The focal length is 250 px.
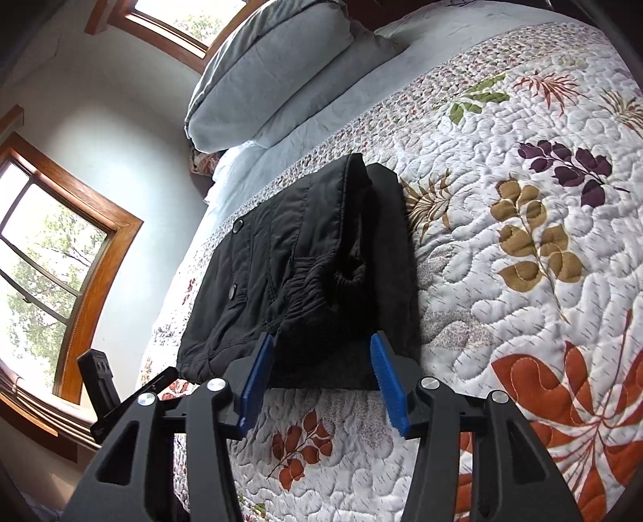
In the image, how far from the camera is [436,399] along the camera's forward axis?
66mm

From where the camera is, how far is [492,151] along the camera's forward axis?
0.166m

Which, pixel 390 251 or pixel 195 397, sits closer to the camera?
pixel 195 397

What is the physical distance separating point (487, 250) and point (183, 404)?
0.189m

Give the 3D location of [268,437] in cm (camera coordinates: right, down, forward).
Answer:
(-5.5, 16.8, 20.9)

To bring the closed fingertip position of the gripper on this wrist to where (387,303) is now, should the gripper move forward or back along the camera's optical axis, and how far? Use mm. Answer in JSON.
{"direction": "forward", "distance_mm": 33}

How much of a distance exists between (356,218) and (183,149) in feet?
7.260

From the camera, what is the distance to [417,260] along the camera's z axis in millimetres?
190

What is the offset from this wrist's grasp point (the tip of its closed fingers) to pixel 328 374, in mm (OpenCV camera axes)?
(4, 33, 34)

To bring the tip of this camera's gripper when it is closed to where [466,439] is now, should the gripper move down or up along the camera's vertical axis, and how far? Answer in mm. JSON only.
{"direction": "down", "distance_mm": 55}

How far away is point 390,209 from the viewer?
212 millimetres

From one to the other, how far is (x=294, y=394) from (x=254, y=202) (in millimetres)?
540

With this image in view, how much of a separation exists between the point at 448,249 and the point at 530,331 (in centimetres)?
8.9

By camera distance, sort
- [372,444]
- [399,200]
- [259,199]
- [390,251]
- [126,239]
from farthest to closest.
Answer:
[126,239]
[259,199]
[399,200]
[390,251]
[372,444]

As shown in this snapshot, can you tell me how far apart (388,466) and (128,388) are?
5.054 feet

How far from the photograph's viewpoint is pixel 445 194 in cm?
19.4

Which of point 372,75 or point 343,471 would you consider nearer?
point 343,471

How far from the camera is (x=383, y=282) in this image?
6.68 inches

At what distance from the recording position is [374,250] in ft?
0.600

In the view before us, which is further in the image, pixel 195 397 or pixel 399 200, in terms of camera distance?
pixel 399 200

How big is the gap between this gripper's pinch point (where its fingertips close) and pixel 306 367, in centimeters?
5.1

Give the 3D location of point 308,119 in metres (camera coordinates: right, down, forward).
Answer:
(-0.046, -0.524, 0.716)

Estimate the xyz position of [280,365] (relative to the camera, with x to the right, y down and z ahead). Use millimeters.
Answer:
(-30, 67, 171)

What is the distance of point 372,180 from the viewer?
0.784 ft

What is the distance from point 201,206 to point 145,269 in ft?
2.335

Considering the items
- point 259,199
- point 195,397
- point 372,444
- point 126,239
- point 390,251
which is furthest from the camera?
point 126,239

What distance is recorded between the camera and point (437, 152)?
222 millimetres
